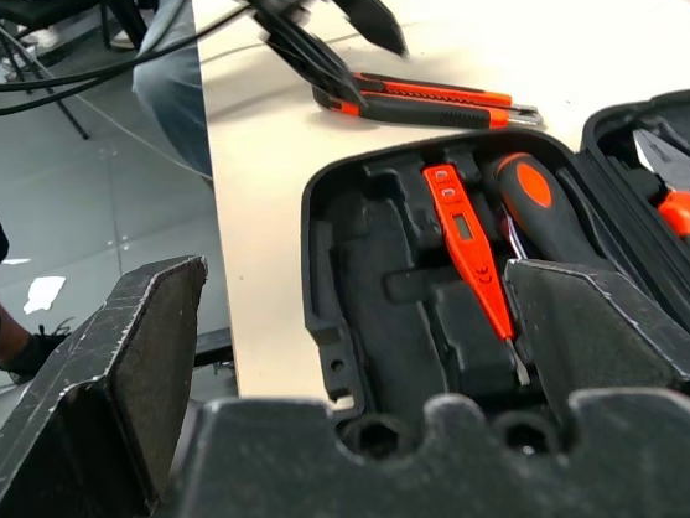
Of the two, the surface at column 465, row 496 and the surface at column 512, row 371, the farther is the surface at column 512, row 371.
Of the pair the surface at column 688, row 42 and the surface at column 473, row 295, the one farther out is the surface at column 688, row 42.
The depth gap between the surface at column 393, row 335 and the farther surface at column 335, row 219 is 4.0 cm.
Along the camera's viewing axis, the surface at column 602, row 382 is 7.3 cm out.
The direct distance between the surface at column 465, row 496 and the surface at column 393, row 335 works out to 17.5 cm.
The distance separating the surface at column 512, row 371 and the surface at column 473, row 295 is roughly 3.7 cm.
